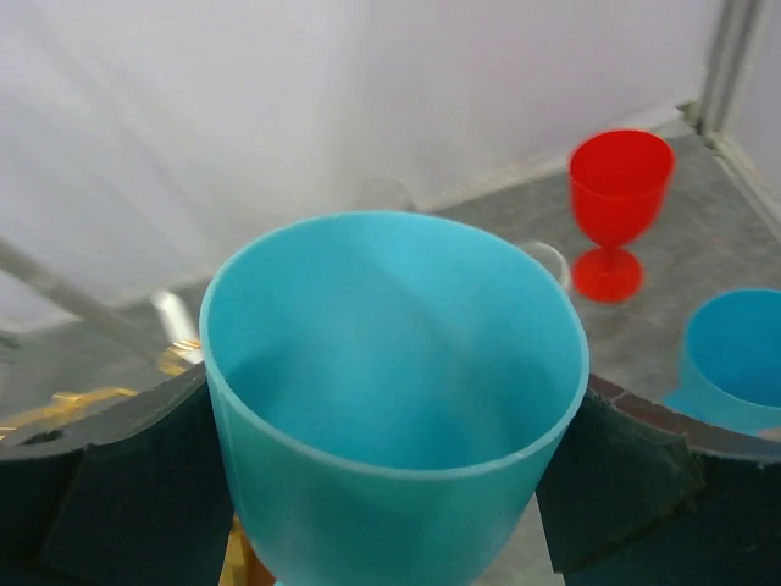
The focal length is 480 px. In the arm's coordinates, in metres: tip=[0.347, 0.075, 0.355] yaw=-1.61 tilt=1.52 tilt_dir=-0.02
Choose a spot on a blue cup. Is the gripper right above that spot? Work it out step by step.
Blue cup: pixel (397, 359)
Spot straight below the gripper: (384, 348)
Gap right in the image ≈ 0.004 m
Gap up in the image ≈ -0.005 m
Image right, in the arm's axes = (cos(yaw), sin(yaw)) = (cos(-1.61), sin(-1.61)) = (-0.039, -0.999)
Image up, in the arm's axes = (-sin(yaw), cos(yaw)) = (0.999, -0.039)
Move = gap right × image right + gap up × image up = 0.004 × (-0.039, -0.999) + (-0.005) × (0.999, -0.039) = (-0.005, -0.004) m
New position = tip + move = (0.347, 0.075) + (-0.005, -0.004) = (0.342, 0.071) m
Distance to move = √((-0.005)² + (-0.004)²) = 0.006 m
Lined up (within 0.02 m)? 0.006 < 0.02, so yes
